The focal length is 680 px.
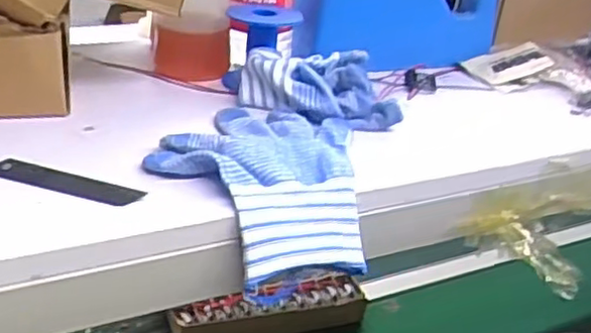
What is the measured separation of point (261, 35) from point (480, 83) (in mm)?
222

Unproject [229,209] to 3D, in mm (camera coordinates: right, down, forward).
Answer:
(-38, 25, 394)

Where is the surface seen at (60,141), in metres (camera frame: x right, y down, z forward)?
(-0.158, -0.017, 0.452)

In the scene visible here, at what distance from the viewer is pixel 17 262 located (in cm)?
33.5

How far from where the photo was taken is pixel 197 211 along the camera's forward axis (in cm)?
38.8

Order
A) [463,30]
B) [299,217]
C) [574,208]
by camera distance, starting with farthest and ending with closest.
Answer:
[463,30], [574,208], [299,217]

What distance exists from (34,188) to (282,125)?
0.176m

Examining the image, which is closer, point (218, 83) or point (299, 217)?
point (299, 217)

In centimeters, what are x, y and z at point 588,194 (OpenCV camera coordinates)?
(22.8, 2.2, 54.4)

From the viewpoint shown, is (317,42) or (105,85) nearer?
(105,85)

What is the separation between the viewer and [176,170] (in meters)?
0.416

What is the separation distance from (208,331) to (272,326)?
105 mm

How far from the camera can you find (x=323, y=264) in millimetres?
407

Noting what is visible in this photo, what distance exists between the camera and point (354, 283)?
1.093 meters

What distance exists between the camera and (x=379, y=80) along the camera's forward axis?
2.059 feet

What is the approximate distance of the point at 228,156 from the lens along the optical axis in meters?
0.425

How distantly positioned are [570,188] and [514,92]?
0.439 ft

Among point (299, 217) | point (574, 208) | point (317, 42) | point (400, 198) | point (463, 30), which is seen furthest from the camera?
point (463, 30)

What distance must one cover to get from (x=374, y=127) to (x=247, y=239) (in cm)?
17.5

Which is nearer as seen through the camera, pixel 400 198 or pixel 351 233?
pixel 351 233

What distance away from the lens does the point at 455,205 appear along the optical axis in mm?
486

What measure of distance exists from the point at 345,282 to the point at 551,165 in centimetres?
59.7

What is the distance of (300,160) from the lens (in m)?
0.454
